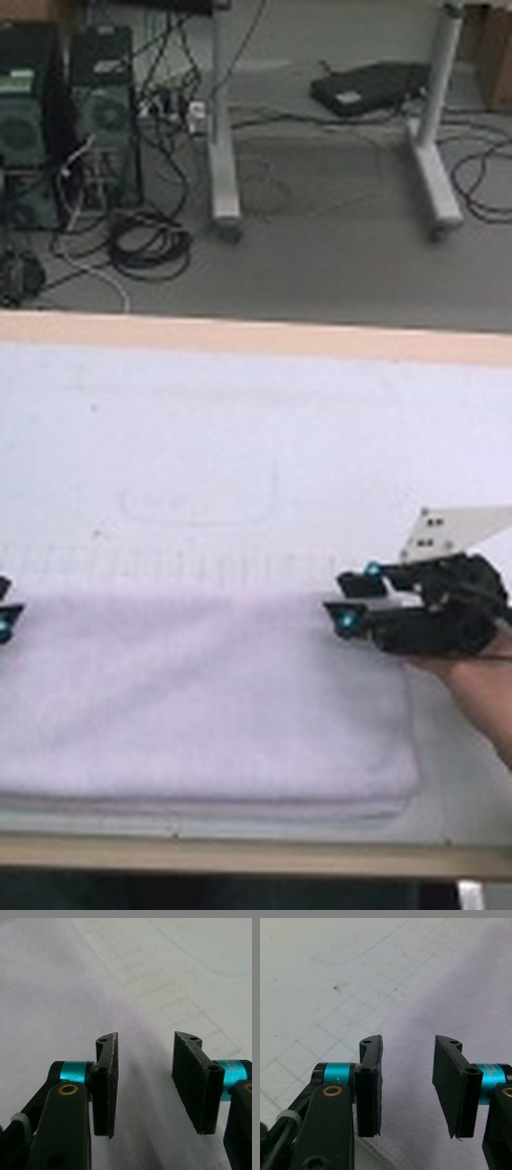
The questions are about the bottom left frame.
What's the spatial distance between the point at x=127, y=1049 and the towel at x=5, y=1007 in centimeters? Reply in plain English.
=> The direct distance between the point at x=127, y=1049 and the towel at x=5, y=1007 works out to 11.8 cm.
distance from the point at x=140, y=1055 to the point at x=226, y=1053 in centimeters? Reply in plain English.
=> A straight line from the point at x=140, y=1055 to the point at x=226, y=1053 would be 5.6 cm long.
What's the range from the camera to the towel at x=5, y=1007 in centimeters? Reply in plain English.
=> The range from the camera to the towel at x=5, y=1007 is 19.6 cm.
